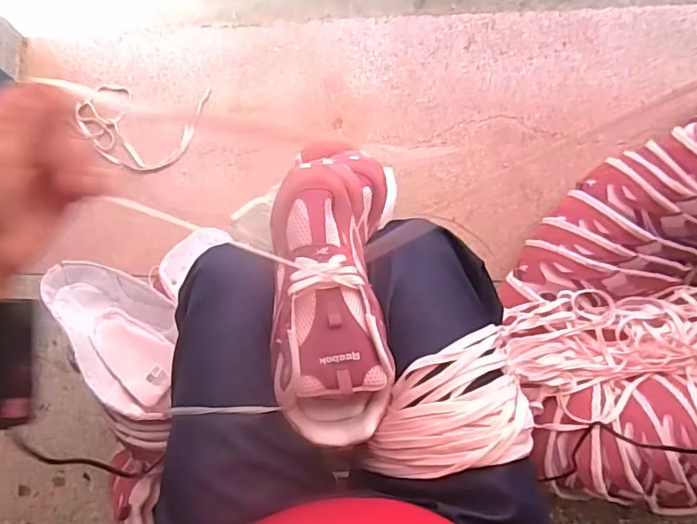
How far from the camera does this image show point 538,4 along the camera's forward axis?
3.786ft

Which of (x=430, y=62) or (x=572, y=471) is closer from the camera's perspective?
(x=572, y=471)

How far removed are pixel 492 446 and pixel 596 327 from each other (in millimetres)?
439

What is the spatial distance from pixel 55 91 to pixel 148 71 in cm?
83.5

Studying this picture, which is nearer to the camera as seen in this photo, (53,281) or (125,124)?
(53,281)

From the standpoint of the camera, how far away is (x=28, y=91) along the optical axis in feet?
0.963

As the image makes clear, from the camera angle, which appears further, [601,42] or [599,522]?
[601,42]

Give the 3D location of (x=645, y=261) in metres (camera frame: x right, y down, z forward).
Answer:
(0.434, 0.001, 0.847)

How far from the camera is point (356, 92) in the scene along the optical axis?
1039mm

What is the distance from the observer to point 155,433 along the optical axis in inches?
23.06

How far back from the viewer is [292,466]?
470 millimetres

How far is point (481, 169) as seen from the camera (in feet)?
3.323

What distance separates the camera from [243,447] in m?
0.453

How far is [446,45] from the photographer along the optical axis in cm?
107.4

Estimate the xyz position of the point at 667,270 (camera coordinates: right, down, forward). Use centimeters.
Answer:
(47.2, 1.5, 86.2)

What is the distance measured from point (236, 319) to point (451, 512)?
0.246 meters

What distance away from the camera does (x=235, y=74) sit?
105.3cm

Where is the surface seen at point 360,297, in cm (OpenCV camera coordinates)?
(0.9, 3.2, 47.0)

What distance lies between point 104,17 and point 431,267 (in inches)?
39.84

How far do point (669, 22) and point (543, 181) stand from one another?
0.419 m

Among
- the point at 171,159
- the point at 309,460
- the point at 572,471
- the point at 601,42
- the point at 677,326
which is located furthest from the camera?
the point at 601,42

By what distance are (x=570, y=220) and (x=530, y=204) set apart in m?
0.122

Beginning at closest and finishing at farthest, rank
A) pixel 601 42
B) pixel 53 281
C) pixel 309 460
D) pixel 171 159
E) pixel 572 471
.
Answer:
pixel 309 460
pixel 53 281
pixel 572 471
pixel 171 159
pixel 601 42
